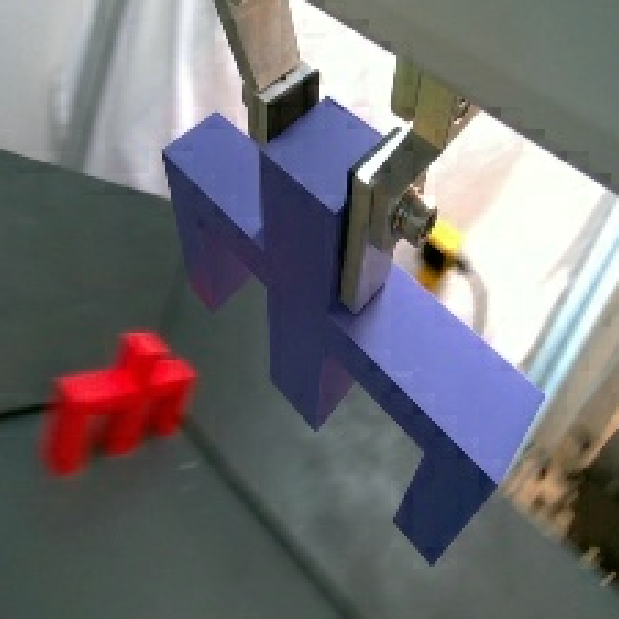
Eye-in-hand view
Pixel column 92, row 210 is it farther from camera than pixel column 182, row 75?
Nope.

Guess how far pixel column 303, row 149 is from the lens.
Approximately 0.130 m.

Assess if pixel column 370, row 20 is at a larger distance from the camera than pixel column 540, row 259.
Nope.

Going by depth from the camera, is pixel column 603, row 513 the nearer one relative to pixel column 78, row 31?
Nope.

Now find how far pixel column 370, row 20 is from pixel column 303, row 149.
Approximately 0.053 m.

